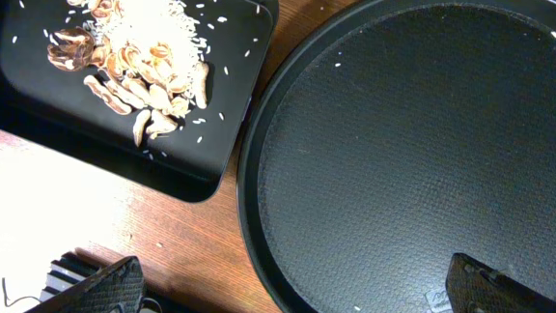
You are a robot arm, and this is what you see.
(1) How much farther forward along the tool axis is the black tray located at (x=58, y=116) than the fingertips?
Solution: 8.6 inches.
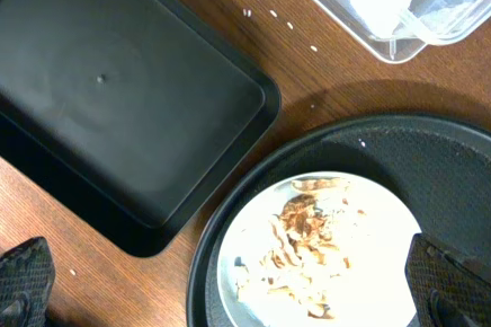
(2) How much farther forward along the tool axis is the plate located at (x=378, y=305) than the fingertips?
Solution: 6.4 inches.
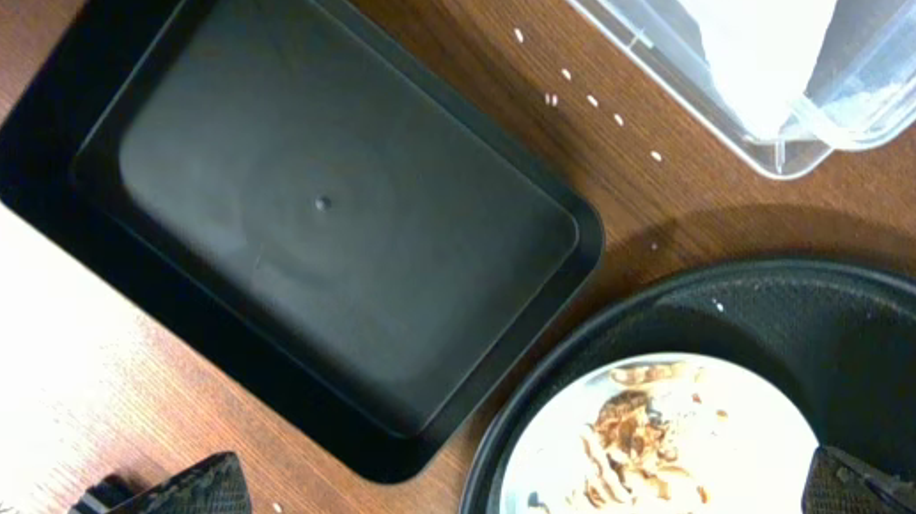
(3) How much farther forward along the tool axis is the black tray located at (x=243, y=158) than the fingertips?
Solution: 9.8 inches.
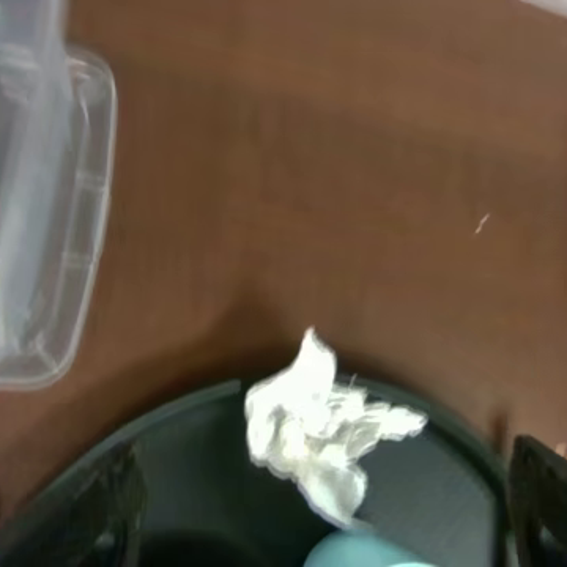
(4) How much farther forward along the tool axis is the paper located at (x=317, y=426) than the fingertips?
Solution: 6.2 inches.
